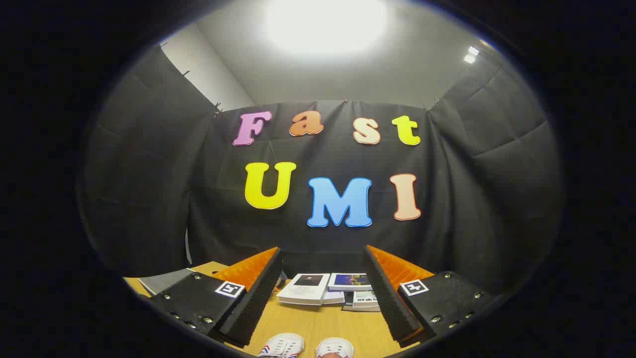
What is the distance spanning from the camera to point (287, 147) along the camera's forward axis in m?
1.018

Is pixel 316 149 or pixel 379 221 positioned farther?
pixel 316 149

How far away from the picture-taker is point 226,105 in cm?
175.7

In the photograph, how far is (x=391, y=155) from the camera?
3.095 ft

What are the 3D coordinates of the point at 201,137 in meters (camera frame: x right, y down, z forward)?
(-0.987, -0.442, 1.010)

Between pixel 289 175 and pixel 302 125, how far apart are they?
42.9 centimetres

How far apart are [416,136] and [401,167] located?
0.991 feet

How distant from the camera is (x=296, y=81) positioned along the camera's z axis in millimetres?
2023

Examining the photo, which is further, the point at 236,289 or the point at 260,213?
the point at 260,213

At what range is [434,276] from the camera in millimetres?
68

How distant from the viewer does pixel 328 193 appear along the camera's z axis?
0.915 meters

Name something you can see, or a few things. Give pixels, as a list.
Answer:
- wooden table (318, 323)

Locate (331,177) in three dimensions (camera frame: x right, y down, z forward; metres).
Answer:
(0.051, -0.049, 0.939)

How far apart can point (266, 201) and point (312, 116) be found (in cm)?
74.6

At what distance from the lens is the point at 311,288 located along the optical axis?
0.499m

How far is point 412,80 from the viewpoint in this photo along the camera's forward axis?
1660mm

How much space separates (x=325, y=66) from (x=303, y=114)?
1464 millimetres

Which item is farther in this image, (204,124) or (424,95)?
(424,95)
